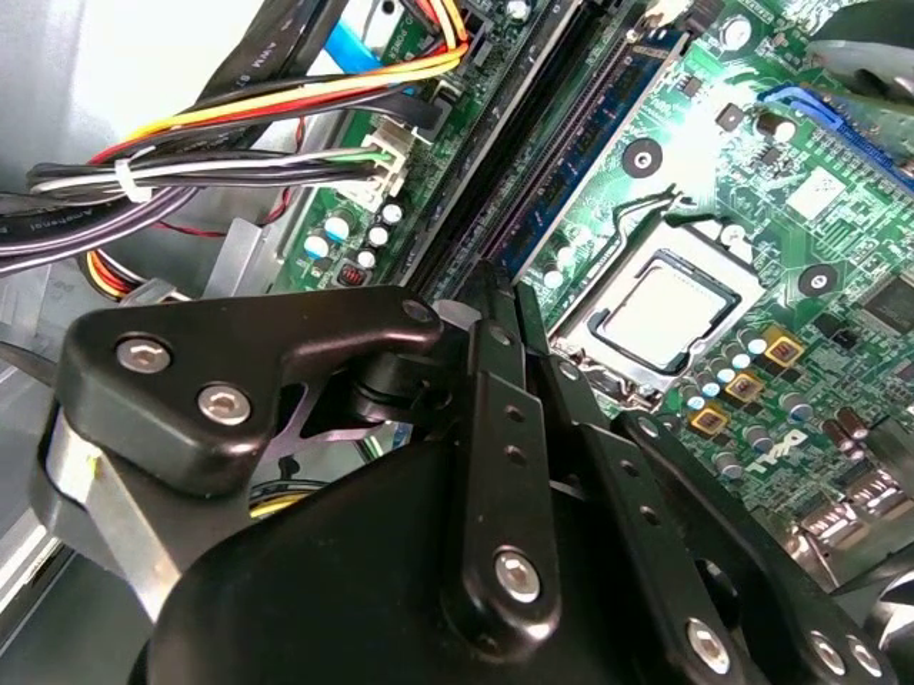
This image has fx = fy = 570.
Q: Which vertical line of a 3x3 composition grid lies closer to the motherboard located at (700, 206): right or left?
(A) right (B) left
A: A
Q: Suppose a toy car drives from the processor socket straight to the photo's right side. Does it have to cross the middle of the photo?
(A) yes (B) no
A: B
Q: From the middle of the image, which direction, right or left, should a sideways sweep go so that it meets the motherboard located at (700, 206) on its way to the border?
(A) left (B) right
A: B
